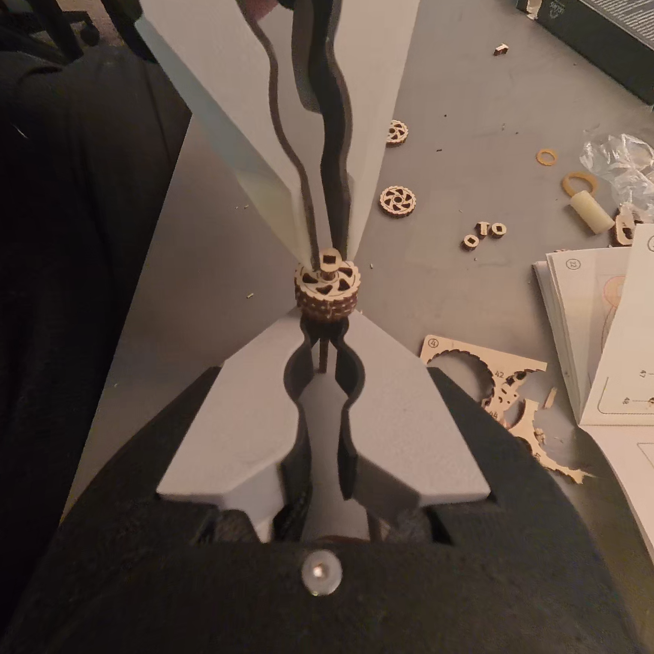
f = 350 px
Please estimate how far the toothed wheel at x=326, y=292 lies from the collar at x=329, y=264.
Answer:
about 9 millimeters
How far away from the viewer does the tabletop at x=448, y=55 sit?
Answer:
about 268 millimeters
Tell me: the toothed wheel at x=326, y=292 or the printed black box at x=644, y=15, which is nearer the camera?
Answer:
the toothed wheel
Report the depth difference of the axle at x=322, y=356 with respect to the collar at x=329, y=264.
Answer:
about 53 millimeters
For the log: distance between the tabletop at x=448, y=55 and the printed black box at x=644, y=15?
Answer:
about 129 millimeters
Between the surface at x=367, y=20 and the surface at x=37, y=279, what's closest to the camera?
Answer:
the surface at x=367, y=20
Tell me which of the surface at x=84, y=124 and the surface at x=262, y=285 is more distant from the lens.
Answer:
the surface at x=84, y=124
Relative to the camera, is the surface at x=271, y=641 nearer than the surface at x=278, y=452?
Answer:
yes
